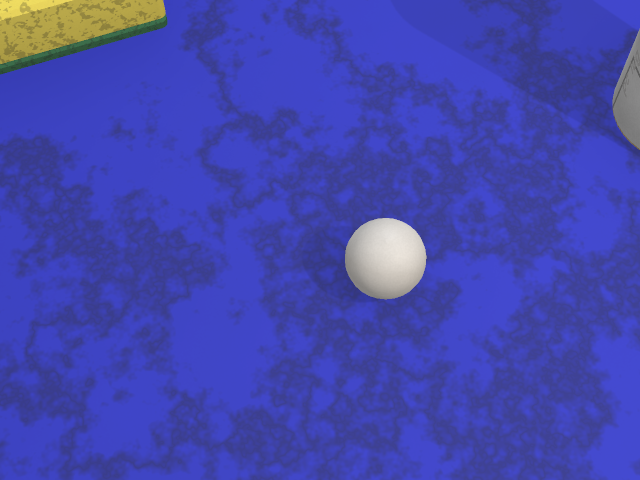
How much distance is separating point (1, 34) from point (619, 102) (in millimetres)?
262

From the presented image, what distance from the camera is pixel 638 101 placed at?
445 millimetres

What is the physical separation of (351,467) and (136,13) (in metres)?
0.219

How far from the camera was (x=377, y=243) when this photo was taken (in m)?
0.416

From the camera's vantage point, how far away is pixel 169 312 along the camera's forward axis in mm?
438

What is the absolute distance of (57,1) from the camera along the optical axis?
1.516ft

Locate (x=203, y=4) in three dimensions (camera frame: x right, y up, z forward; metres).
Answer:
(-0.054, 0.108, 0.506)

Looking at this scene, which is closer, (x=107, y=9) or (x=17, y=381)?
(x=17, y=381)

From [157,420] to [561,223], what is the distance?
0.182 m

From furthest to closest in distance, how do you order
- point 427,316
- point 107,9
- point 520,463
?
1. point 107,9
2. point 427,316
3. point 520,463

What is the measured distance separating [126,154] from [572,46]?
20.4cm

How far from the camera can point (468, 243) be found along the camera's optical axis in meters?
0.451

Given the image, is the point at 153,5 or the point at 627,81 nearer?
the point at 627,81

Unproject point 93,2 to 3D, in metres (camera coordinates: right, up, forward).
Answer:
(-0.096, 0.101, 0.469)

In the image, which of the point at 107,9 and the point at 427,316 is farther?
the point at 107,9

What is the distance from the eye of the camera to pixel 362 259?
0.418m

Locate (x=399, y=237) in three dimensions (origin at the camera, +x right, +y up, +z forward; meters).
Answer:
(0.030, 0.001, 0.418)

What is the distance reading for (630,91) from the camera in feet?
1.474

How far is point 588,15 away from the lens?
502 millimetres

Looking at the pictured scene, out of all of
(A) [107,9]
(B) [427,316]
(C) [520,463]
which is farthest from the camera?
(A) [107,9]

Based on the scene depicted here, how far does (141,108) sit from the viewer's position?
1.578 feet

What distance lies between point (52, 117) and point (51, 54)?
0.030 metres
